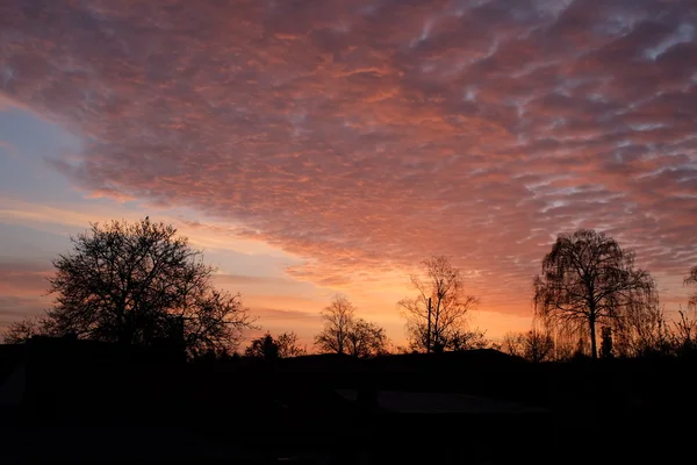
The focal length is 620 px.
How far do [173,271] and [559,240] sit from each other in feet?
93.6

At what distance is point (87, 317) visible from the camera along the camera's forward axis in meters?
40.1

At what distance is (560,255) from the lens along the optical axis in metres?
46.7

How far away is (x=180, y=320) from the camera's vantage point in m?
42.6

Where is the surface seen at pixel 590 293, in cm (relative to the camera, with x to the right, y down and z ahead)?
(1762, 444, 4534)

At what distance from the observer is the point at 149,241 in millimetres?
43531

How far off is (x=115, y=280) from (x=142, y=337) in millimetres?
4176

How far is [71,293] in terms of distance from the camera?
133 ft

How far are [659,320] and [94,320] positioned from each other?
1286 inches

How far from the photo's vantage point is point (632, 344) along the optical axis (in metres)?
26.2

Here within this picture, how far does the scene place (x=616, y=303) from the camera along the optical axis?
44.3m

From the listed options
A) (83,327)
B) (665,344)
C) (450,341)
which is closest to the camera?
(665,344)

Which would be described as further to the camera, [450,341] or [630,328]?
[450,341]

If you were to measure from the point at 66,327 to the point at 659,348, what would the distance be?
33.9 m

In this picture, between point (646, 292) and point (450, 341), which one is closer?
point (646, 292)

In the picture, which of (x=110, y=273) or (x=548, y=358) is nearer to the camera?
(x=110, y=273)

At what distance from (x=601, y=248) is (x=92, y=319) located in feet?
118

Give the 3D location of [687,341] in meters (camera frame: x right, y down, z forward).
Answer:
(11.09, 3.56, 20.42)

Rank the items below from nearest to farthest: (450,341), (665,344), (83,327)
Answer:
(665,344) → (83,327) → (450,341)

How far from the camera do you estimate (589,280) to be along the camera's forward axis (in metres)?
45.4

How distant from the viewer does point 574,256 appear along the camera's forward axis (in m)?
46.2

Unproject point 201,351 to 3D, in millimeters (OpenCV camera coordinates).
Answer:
(-10299, 8345, 43688)

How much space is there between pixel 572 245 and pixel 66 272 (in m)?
35.6
